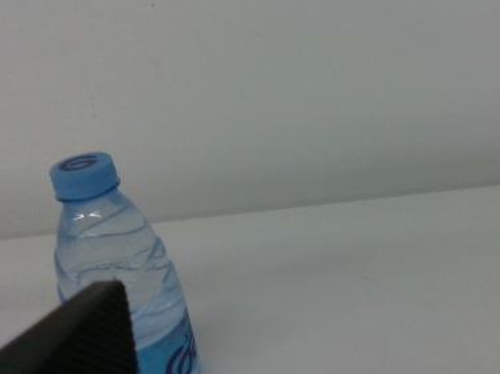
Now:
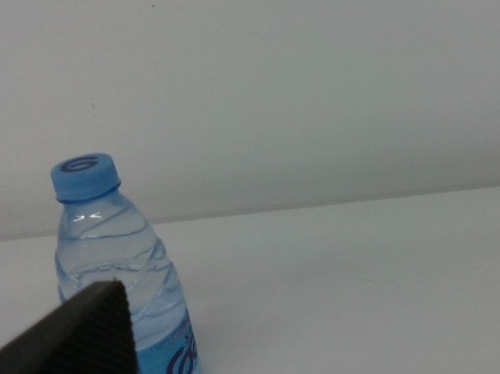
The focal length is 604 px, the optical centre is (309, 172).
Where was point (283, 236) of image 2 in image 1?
[283, 235]
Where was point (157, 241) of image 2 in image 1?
[156, 240]
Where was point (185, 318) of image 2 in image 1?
[184, 317]
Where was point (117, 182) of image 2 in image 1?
[116, 181]
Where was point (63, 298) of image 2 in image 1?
[63, 297]
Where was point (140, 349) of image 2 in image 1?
[139, 348]
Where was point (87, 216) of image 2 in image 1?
[87, 215]
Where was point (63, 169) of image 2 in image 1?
[62, 168]
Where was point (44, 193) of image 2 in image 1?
[43, 192]
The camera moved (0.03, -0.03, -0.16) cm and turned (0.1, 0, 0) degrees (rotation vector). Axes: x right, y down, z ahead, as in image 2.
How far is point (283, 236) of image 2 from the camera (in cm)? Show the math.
Match in image 1: (283, 235)
Lens distortion: small
With the camera's turn undone = (283, 235) rotated by (-0.1, 0, 0) degrees = (283, 236)
Disparity in x = 283 - 283 = 0 px, too small to triangulate
Depth by eye ~ 56.1 cm
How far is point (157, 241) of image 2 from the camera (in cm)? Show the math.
Match in image 1: (156, 240)
Lens distortion: small
With the camera's turn undone = (156, 240) rotated by (-0.1, 0, 0) degrees = (156, 241)
Disparity in x = 156 - 157 = -1 px, too small to triangulate
Depth by eye ~ 35.0 cm
